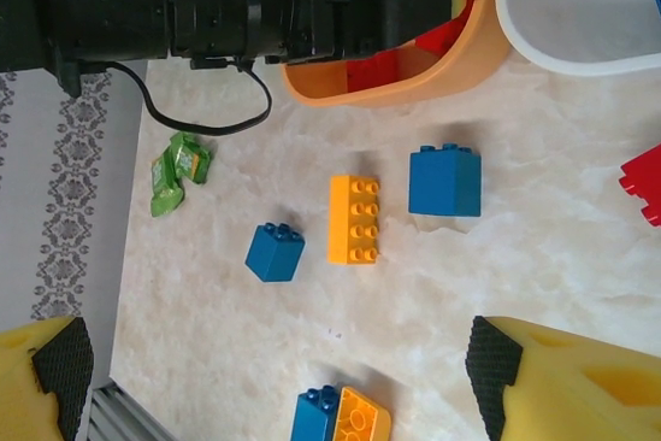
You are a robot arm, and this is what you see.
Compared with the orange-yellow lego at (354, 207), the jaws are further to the left in the image.
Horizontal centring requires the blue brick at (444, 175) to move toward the left.
